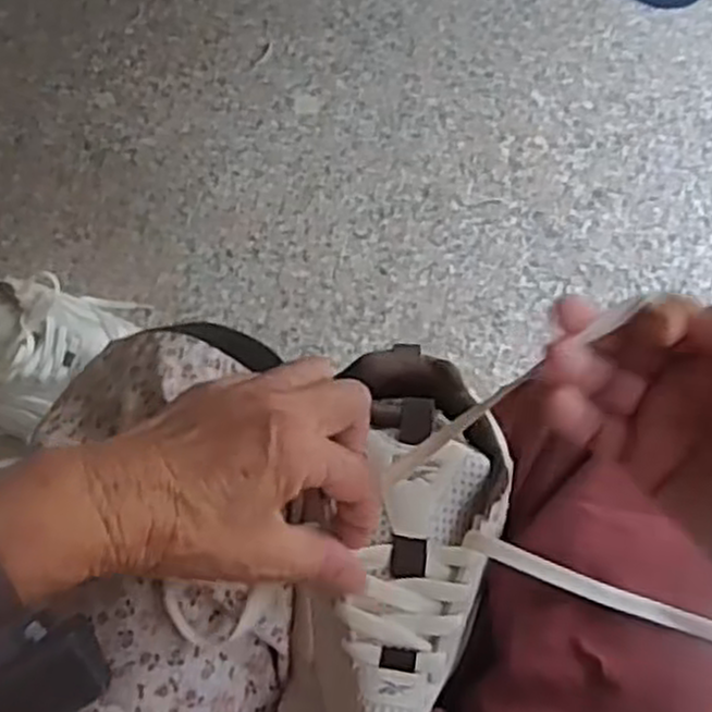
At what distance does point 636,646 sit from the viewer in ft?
1.270

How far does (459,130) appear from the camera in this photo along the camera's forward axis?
100.6 centimetres

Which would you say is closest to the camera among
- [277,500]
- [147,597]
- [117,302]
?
[277,500]

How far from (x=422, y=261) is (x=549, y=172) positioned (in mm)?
199

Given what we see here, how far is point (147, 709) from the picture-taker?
1.186 ft

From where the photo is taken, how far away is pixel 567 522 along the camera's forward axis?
40.5 centimetres

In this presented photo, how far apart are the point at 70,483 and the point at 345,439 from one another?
12.7 centimetres

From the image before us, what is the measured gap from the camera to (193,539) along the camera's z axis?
1.006ft

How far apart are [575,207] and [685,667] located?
671mm

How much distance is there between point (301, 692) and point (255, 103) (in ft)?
2.546

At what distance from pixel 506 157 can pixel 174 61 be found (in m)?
0.441

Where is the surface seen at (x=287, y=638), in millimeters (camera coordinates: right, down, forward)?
(-34, 132, 403)

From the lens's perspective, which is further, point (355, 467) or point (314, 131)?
point (314, 131)

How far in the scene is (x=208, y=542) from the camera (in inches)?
12.18

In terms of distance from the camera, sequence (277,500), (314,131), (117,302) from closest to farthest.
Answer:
(277,500)
(117,302)
(314,131)

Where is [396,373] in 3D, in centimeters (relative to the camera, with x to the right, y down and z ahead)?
(1.9, 0.8, 43.0)

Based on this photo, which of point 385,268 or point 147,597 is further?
point 385,268

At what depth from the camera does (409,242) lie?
3.095ft

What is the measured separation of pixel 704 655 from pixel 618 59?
867 mm

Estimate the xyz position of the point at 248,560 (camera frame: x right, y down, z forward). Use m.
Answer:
(-0.042, 0.077, 0.321)

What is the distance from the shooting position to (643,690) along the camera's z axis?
1.249 ft

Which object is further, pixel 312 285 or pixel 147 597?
pixel 312 285

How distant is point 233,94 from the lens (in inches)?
39.98
